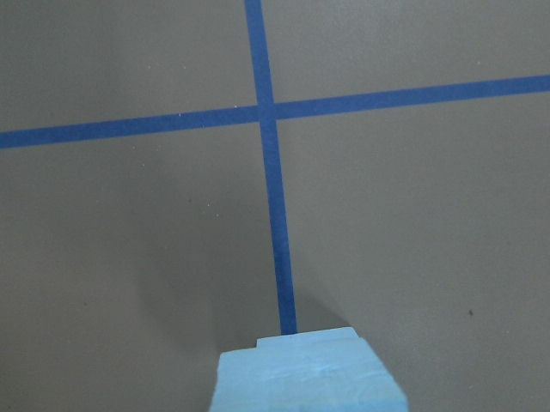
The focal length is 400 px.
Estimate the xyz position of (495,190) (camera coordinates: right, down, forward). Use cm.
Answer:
(13.5, -1.0, 24.5)

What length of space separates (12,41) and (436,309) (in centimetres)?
30.3

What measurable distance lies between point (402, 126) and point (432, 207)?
5.3 centimetres

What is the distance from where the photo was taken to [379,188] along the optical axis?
0.243 meters

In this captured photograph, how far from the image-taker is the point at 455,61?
0.789ft

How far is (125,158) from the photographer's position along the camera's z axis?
23.9 cm

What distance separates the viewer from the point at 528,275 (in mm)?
247

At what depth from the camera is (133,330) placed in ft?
0.800

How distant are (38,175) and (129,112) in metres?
0.067

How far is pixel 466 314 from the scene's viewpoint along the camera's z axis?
0.248 metres

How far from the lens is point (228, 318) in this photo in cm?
24.5

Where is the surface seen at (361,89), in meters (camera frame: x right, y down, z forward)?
(0.052, -0.071, 0.240)

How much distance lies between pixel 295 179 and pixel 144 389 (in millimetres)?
159

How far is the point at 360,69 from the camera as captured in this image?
0.786ft

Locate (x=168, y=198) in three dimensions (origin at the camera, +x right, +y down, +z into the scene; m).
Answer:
(-0.065, -0.005, 0.241)

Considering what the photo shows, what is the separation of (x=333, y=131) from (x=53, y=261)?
0.187m

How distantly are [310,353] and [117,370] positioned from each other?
13.0 centimetres

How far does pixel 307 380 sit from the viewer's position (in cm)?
16.1
